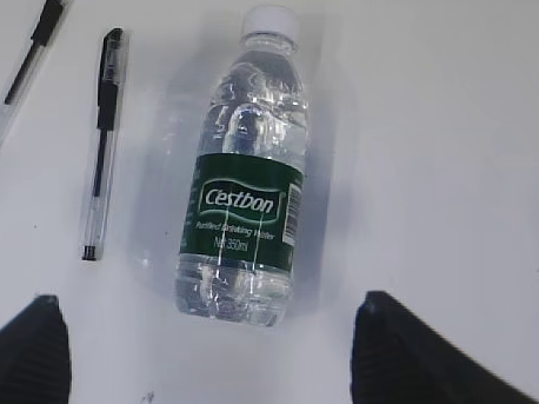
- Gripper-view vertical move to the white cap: Up
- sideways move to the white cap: 4 centimetres to the right
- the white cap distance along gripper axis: 23 centimetres
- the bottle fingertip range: 17 centimetres
